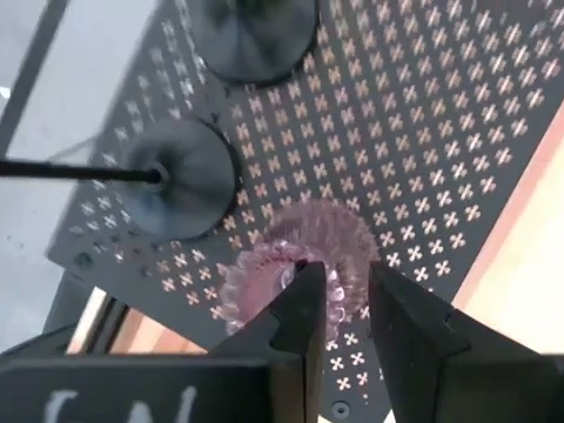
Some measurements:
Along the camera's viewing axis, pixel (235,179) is 20.6 centimetres out.
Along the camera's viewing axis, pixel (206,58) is 20.4 centimetres out.
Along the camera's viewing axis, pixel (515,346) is 5.7 centimetres out.
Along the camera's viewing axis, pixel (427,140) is 19.0 centimetres out.
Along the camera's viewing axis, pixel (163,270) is 22.1 centimetres out.
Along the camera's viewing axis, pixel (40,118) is 142.7 centimetres out.
